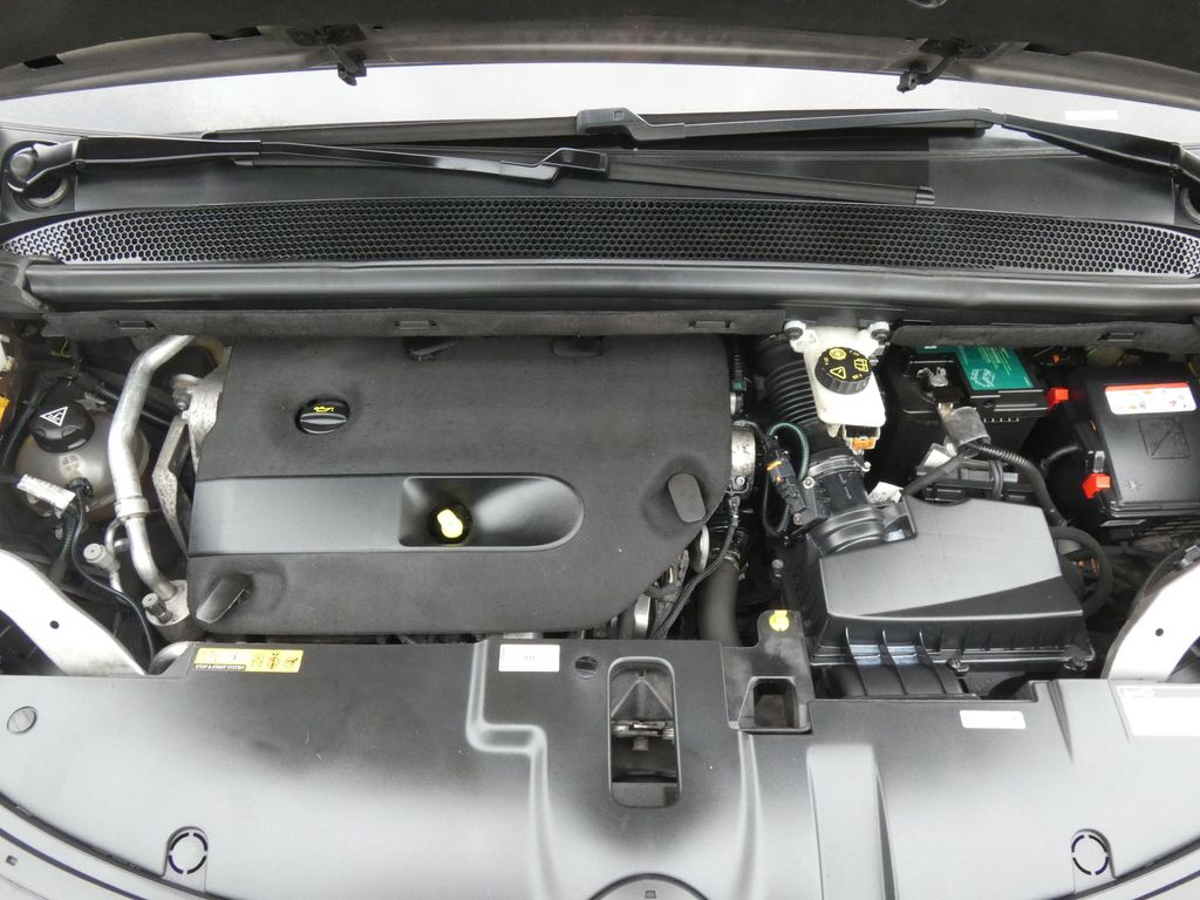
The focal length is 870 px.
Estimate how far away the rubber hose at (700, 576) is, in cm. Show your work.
Endpoints: (739, 498), (658, 639)
Real size ≈ 17.1 cm
Apparent size = √((739 − 658)² + (639 − 498)²) = 163 px
Depth = focal length × real size / apparent size = 870 × 17.1 / 163 = 91.3 cm
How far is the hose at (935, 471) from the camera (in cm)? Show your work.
Endpoints: (904, 494), (965, 455)
Real size ≈ 8.1 cm
Apparent size = √((965 − 904)² + (494 − 455)²) = 72 px
Depth = focal length × real size / apparent size = 870 × 8.1 / 72 = 97.9 cm
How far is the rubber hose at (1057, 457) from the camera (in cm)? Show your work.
Endpoints: (1039, 469), (1077, 444)
Real size ≈ 5.4 cm
Apparent size = √((1077 − 1039)² + (469 − 444)²) = 45 px
Depth = focal length × real size / apparent size = 870 × 5.4 / 45 = 104.4 cm
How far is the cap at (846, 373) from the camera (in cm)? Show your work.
Endpoints: (813, 370), (872, 370)
Real size ≈ 6.5 cm
Apparent size = 872 − 813 = 59 px
Depth = focal length × real size / apparent size = 870 × 6.5 / 59 = 95.8 cm
